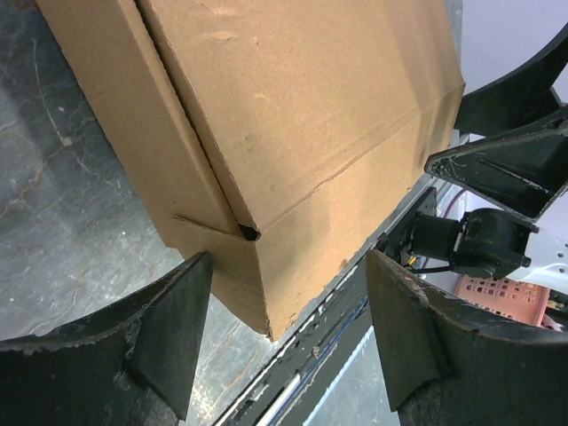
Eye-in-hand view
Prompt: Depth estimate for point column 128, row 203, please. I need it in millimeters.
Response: 193

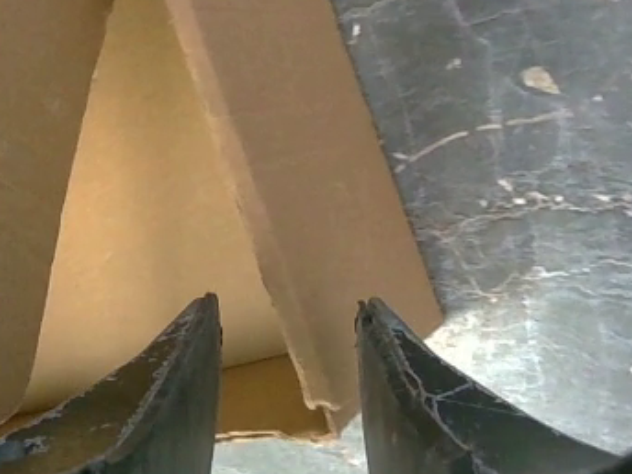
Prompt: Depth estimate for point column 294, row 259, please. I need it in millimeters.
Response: 147

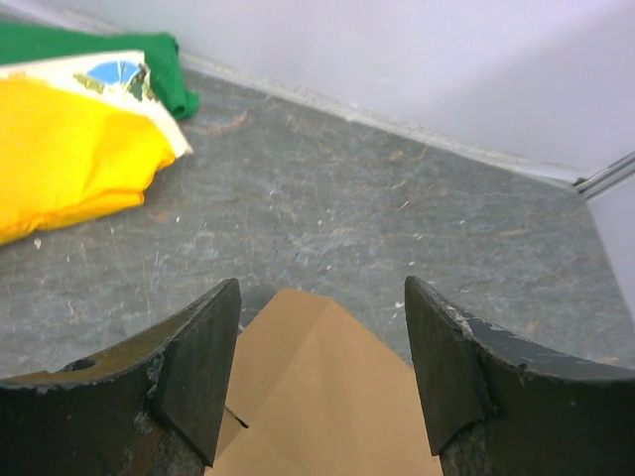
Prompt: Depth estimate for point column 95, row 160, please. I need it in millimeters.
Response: 411

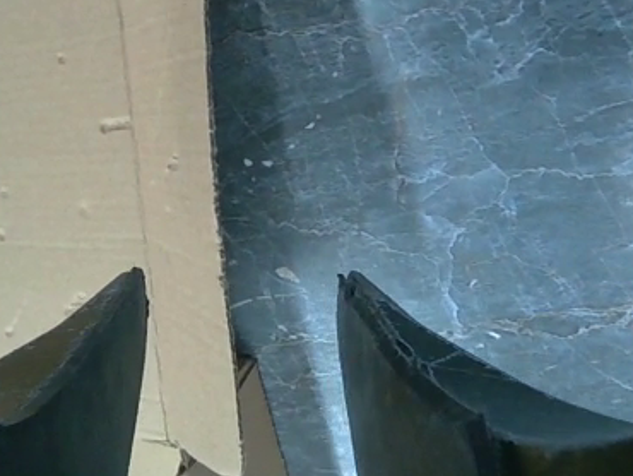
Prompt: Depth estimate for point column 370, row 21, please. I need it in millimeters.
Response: 191

